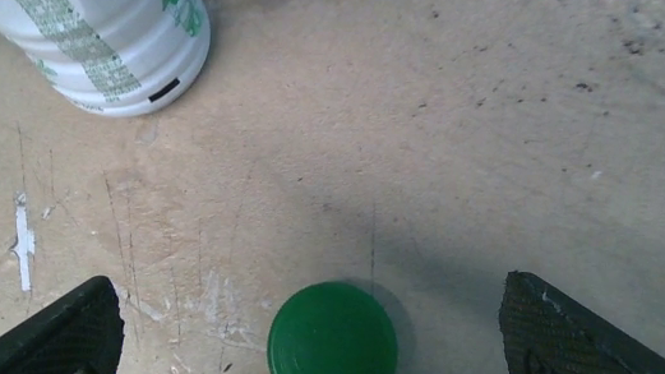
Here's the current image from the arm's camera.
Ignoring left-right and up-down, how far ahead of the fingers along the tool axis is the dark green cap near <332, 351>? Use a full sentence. For the fingertips to be even with the dark green cap near <332, 351>, the arm must advance 1.2 inches.
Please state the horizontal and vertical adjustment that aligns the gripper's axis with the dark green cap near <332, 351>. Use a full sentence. To center the dark green cap near <332, 351> on the tool axis, the gripper moves 0.3 inches to the right and 2.1 inches down.
